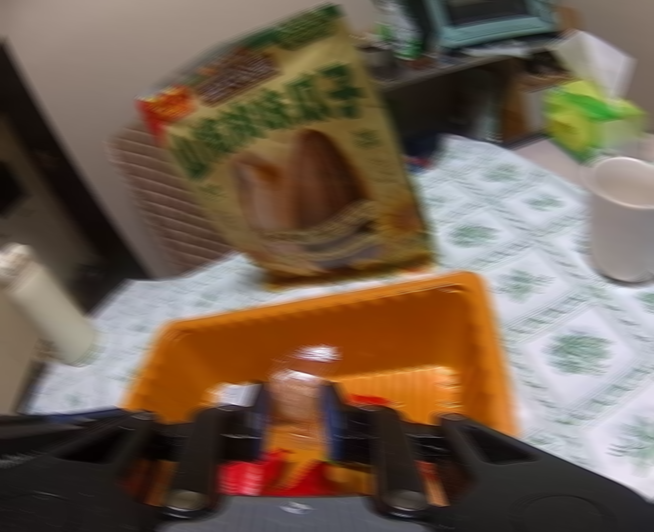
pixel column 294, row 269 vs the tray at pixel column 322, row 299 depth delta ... 4.6 in
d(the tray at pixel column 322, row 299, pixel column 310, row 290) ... 4.8 in
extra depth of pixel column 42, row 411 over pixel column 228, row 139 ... 3.6 in
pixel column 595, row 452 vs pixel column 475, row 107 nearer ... Pixel column 595, row 452
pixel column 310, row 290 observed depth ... 15.7 in
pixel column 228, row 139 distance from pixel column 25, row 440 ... 10.3 in
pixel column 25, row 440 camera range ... 3.9 in
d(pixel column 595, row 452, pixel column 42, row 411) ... 23.9 in
